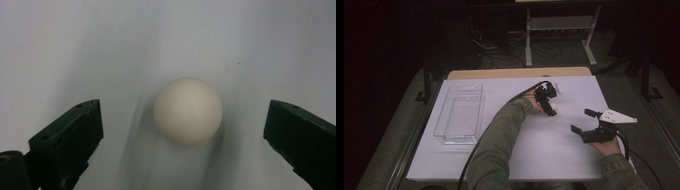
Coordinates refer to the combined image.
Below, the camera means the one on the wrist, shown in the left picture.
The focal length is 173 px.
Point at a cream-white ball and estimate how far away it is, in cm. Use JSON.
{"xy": [188, 110], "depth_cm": 8.8}
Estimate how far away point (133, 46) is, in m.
0.140
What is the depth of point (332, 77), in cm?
12.4
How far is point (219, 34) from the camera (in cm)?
13.7
